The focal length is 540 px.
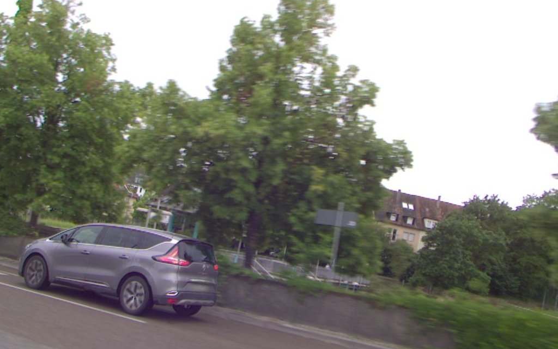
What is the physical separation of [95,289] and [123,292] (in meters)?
0.76

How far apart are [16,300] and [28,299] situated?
39 cm

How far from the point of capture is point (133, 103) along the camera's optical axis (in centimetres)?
1920

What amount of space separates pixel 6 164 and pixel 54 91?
4057 mm

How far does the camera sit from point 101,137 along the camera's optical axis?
1926 centimetres

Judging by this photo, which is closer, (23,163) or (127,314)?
(127,314)

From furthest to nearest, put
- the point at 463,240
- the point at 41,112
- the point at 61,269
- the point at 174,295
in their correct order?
the point at 463,240 → the point at 41,112 → the point at 61,269 → the point at 174,295

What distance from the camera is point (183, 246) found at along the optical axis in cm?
990

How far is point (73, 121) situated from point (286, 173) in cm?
821

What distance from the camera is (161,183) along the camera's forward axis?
13999 mm

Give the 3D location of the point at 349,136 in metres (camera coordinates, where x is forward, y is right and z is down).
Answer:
(15.72, 1.97, -1.02)

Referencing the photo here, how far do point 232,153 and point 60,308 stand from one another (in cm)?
609

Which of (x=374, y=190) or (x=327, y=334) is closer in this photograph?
(x=327, y=334)

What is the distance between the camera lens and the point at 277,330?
1122 cm

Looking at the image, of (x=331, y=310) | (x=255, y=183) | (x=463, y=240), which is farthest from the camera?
(x=463, y=240)

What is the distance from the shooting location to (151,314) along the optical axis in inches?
376

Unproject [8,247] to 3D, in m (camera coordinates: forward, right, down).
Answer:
(17.17, -9.03, 2.30)

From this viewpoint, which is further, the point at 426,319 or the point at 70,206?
the point at 70,206

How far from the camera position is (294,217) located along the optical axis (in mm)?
16000

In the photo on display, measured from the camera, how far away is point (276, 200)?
15447 mm

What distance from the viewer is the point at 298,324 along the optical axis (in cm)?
1174

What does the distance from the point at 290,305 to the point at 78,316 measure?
5181 millimetres

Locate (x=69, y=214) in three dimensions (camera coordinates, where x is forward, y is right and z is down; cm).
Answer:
(1831, -735, 133)
